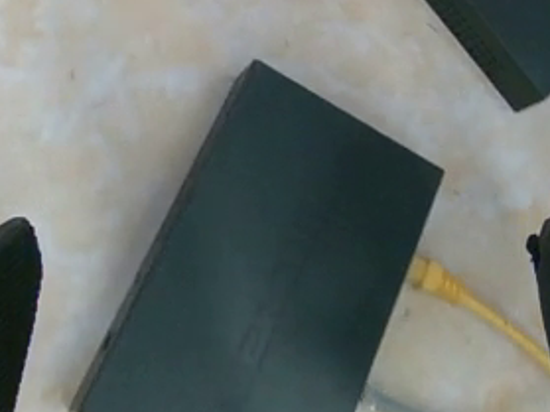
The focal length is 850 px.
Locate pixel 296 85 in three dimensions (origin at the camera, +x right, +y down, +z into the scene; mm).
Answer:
(9, -52, 363)

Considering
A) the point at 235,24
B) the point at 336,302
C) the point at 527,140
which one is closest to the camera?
the point at 336,302

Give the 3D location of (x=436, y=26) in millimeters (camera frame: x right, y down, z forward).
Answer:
(82, -91, 423)

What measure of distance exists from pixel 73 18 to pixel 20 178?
7.3 cm

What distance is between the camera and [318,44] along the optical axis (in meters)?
0.399

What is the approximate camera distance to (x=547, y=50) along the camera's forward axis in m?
0.413

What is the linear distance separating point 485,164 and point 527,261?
5.1 cm

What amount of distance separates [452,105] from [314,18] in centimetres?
8.2

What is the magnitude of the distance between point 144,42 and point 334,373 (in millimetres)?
161

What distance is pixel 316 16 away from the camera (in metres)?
0.401

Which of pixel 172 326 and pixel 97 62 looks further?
pixel 97 62

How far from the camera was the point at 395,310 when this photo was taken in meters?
0.388

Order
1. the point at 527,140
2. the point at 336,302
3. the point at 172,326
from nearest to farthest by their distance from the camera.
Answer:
1. the point at 172,326
2. the point at 336,302
3. the point at 527,140

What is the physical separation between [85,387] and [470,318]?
17.9cm

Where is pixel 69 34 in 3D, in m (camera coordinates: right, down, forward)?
(-0.087, -0.073, 0.359)

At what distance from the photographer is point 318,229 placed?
355 mm

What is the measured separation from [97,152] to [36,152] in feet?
0.080

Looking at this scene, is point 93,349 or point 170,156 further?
point 170,156

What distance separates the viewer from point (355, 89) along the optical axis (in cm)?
40.1

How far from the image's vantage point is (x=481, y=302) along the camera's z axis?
0.391 m

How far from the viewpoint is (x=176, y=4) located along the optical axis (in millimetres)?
377

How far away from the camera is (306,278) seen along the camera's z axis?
1.146 ft

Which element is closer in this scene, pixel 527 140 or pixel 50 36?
pixel 50 36
